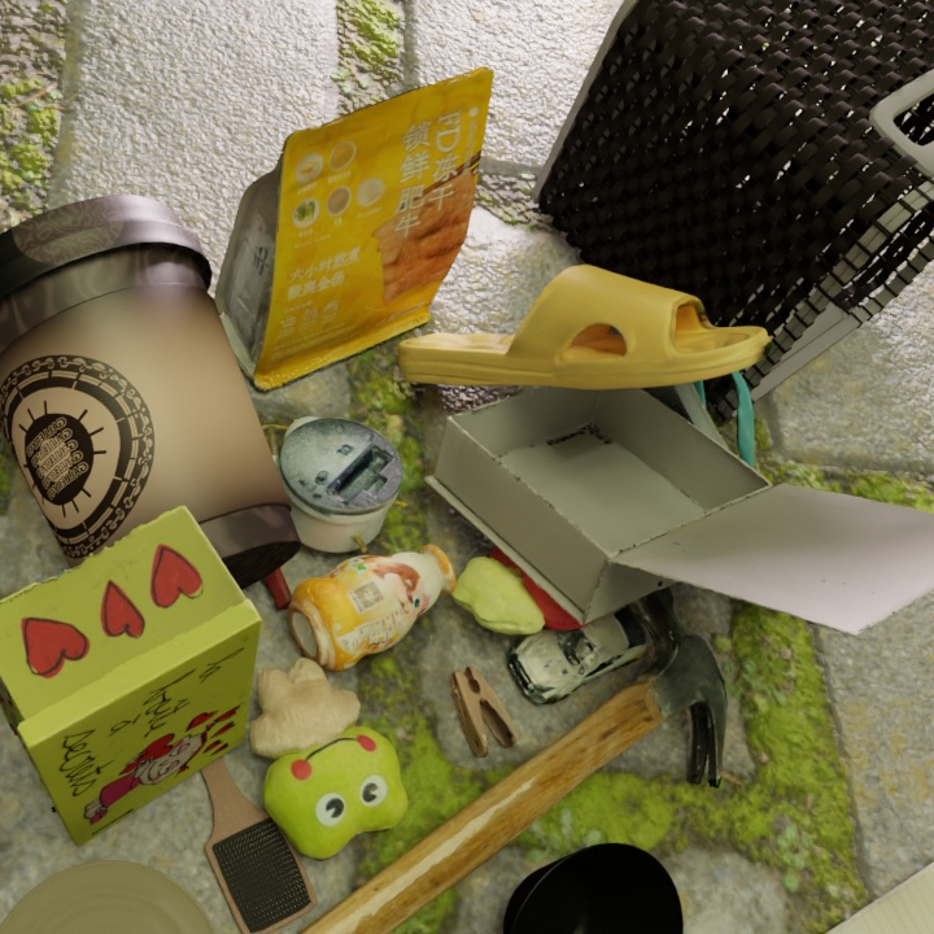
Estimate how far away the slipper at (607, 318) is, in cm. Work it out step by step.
Edges: (403, 342), (770, 340)
Real size across the line of sight ≈ 24.9 cm
Size in pixels = √((770 - 403)² + (342 - 340)²) = 367 px
Focal length ≈ 1190 px
Distance from the camera = focal length × real size / size in pixels = 1190 × 24.9 / 367 = 80.7 cm
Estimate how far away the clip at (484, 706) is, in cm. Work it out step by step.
Edges: (455, 671), (487, 755)
Real size across the line of sight ≈ 5.8 cm
Size in pixels = √((487 - 455)² + (755 - 671)²) = 90 px
Distance from the camera = focal length × real size / size in pixels = 1190 × 5.8 / 90 = 76.7 cm
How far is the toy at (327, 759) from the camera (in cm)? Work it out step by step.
Edges: (263, 671), (345, 845)
Real size across the line of sight ≈ 11.7 cm
Size in pixels = √((345 - 263)² + (845 - 671)²) = 192 px
Distance from the camera = focal length × real size / size in pixels = 1190 × 11.7 / 192 = 72.5 cm
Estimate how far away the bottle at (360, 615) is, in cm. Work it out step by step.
Edges: (294, 642), (451, 563)
Real size across the line of sight ≈ 11.3 cm
Size in pixels = √((451 - 294)² + (642 - 563)²) = 176 px
Distance from the camera = focal length × real size / size in pixels = 1190 × 11.3 / 176 = 76.4 cm
